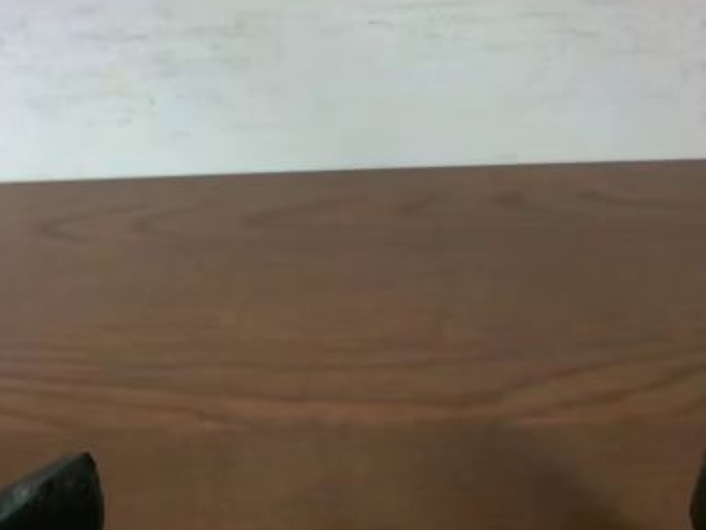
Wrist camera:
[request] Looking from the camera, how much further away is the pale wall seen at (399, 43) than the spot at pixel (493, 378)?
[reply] about 7.7 in
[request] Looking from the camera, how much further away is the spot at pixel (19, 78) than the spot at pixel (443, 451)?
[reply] about 11.6 in
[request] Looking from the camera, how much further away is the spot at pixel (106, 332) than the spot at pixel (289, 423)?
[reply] about 3.4 in
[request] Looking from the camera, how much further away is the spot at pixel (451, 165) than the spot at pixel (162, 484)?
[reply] about 11.7 in
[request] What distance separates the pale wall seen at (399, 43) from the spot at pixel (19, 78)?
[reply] about 14.4 in
